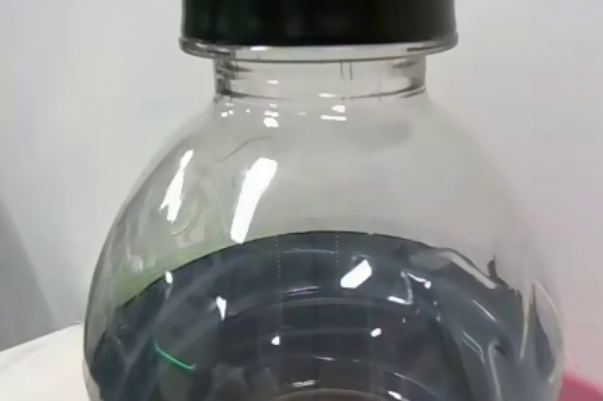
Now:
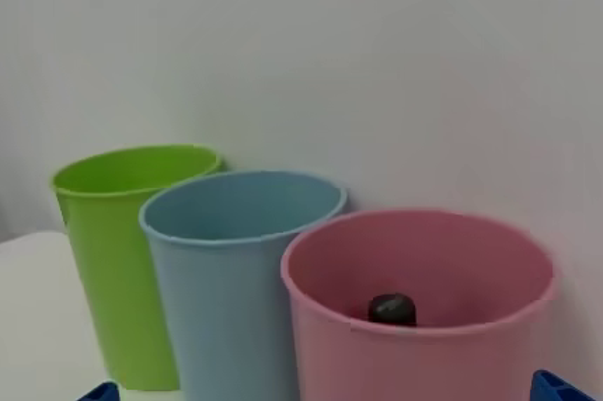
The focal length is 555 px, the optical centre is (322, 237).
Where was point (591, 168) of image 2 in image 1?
out of view
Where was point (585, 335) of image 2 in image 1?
out of view
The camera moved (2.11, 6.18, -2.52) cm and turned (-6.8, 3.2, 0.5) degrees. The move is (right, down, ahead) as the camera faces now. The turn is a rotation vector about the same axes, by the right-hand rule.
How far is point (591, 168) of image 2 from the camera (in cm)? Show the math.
Match in image 1: out of view, so can't triangulate
Depth ≈ 33.9 cm
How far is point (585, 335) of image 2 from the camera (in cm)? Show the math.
Match in image 1: out of view, so can't triangulate
Depth ≈ 37.6 cm
